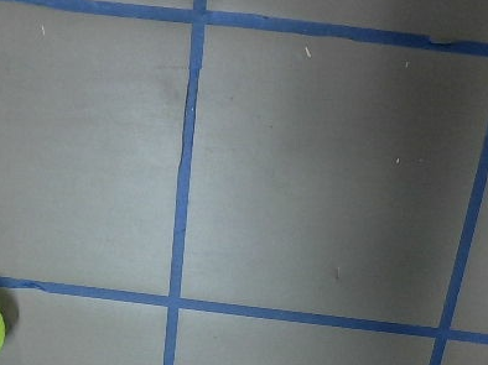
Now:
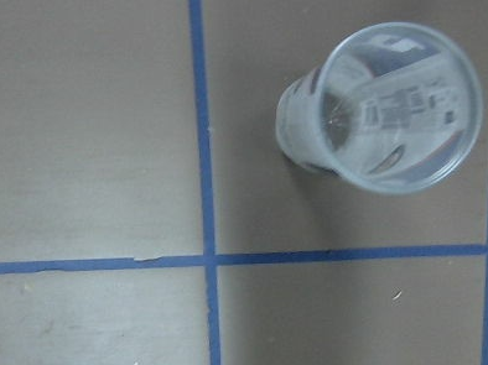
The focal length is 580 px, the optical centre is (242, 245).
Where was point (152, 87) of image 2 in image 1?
out of view
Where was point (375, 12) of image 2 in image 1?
out of view
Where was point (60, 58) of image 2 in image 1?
out of view
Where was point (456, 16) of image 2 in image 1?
out of view
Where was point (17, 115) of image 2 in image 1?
out of view
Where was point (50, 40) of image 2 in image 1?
out of view
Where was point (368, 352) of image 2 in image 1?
out of view
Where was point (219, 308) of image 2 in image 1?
out of view
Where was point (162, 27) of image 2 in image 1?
out of view
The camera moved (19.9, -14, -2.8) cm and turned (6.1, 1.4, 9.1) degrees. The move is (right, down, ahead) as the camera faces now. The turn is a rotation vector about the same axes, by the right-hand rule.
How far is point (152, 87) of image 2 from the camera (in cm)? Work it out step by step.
In image 1: out of view, so can't triangulate
Depth ≈ 45.7 cm
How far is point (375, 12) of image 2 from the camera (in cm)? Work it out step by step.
In image 1: out of view, so can't triangulate
Depth ≈ 45.2 cm
